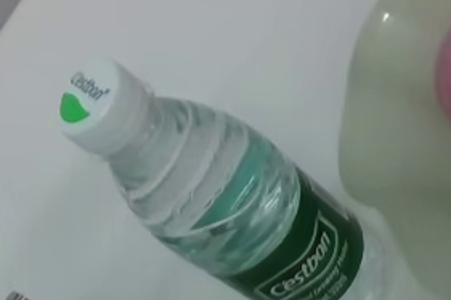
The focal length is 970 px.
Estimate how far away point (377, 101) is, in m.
0.427
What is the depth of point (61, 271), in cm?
59.4
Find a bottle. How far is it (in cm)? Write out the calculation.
Location: (230, 220)
Opposite edges: (178, 255), (264, 137)
Size in pixels = √((264 − 178)² + (255 − 137)²) = 146 px
Actual size ≈ 5.8 cm
Depth = focal length × actual size ÷ size in pixels = 970 × 5.8 ÷ 146 = 38.5 cm
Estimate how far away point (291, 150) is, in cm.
51.8
